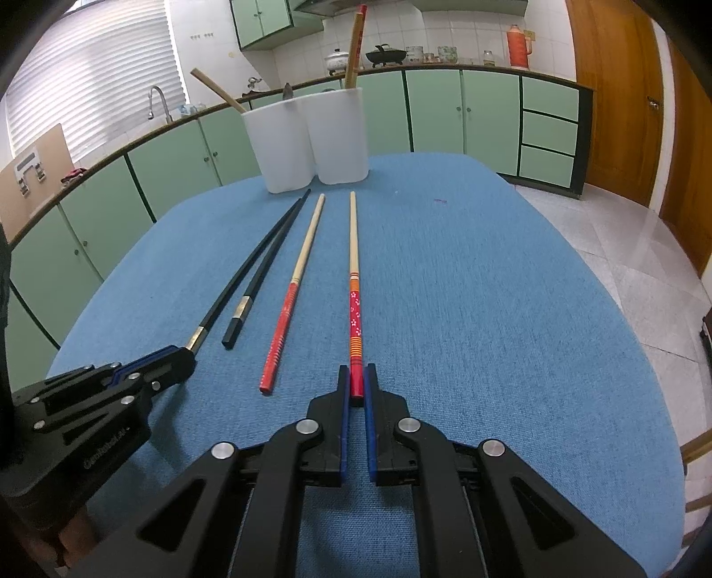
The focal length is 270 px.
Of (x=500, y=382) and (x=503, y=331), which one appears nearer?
(x=500, y=382)

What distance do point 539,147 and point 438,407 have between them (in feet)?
5.985

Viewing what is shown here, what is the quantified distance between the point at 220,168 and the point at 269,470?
1797 mm

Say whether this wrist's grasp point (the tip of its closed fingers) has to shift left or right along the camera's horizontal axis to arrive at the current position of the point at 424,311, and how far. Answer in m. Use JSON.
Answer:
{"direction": "right", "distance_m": 0.038}

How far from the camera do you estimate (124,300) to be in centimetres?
22.9

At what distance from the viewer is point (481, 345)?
13.1 centimetres

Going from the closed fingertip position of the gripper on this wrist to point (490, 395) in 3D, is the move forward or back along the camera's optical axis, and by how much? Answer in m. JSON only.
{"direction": "back", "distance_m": 0.019}

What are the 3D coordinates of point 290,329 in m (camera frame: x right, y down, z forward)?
(-0.039, 0.016, 0.160)

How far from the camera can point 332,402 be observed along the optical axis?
9.2cm

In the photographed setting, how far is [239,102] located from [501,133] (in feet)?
5.583

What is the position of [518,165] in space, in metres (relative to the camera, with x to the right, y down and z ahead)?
(1.033, -0.876, 1.350)

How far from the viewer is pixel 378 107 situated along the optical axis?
4.963 ft

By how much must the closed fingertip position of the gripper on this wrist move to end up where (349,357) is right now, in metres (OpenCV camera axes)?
(-0.004, -0.009, 0.011)

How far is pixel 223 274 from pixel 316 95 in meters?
0.221

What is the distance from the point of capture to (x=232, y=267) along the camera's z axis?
223 millimetres

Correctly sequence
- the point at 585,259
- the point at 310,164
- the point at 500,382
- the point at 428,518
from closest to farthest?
the point at 428,518, the point at 500,382, the point at 310,164, the point at 585,259

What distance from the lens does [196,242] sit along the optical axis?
0.939 ft

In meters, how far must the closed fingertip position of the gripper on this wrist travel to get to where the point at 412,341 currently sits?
0.035

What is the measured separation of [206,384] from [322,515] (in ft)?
0.324

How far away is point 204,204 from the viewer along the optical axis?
393 mm

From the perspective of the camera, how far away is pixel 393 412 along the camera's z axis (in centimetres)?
8.5

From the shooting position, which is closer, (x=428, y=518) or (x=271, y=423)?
(x=428, y=518)

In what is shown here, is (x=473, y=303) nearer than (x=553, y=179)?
Yes

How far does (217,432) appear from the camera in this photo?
0.115 metres

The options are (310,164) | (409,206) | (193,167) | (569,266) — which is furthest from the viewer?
(193,167)

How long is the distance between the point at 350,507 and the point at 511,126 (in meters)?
1.850

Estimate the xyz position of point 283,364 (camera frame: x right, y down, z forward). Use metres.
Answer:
(-0.039, 0.033, 0.142)
